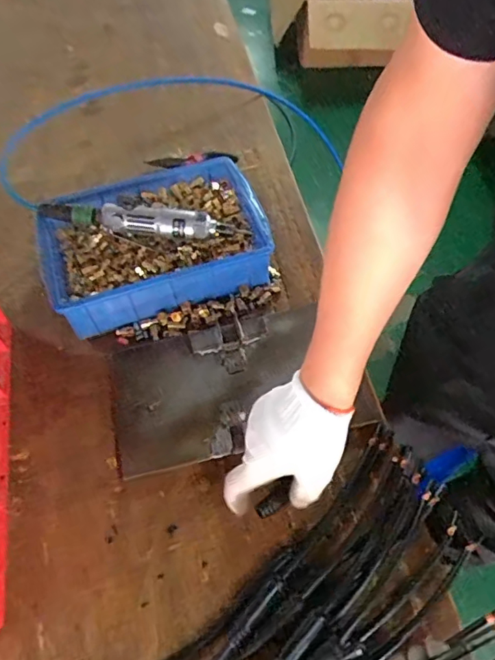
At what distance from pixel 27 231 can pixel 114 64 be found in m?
0.475

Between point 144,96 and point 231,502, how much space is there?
68.9cm

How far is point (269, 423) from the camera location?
0.482 m

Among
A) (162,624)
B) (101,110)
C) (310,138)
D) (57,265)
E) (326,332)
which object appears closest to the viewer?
(326,332)

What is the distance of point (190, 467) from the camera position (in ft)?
1.866

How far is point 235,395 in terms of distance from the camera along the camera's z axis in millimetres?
609

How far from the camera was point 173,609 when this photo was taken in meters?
0.500

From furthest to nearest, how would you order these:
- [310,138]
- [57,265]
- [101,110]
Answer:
[310,138] > [101,110] > [57,265]

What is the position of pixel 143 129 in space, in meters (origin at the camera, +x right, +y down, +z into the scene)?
(-0.184, -0.356, 0.892)

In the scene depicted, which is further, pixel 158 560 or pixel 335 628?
pixel 158 560

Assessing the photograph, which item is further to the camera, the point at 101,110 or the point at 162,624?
the point at 101,110

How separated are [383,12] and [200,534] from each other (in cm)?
211.0

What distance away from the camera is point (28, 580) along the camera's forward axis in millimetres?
520

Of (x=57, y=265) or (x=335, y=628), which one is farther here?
(x=57, y=265)

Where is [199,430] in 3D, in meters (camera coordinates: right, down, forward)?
(-0.056, 0.118, 0.590)

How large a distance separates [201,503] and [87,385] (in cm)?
21.4

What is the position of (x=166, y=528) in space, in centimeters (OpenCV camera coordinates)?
(-8.7, 21.4, 54.2)

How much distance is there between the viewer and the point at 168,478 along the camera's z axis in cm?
56.7

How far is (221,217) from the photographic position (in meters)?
0.721

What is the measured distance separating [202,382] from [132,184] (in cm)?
31.1

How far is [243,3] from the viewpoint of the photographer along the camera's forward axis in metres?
2.461

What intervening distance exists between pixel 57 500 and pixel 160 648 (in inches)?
7.52

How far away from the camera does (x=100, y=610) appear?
502 millimetres
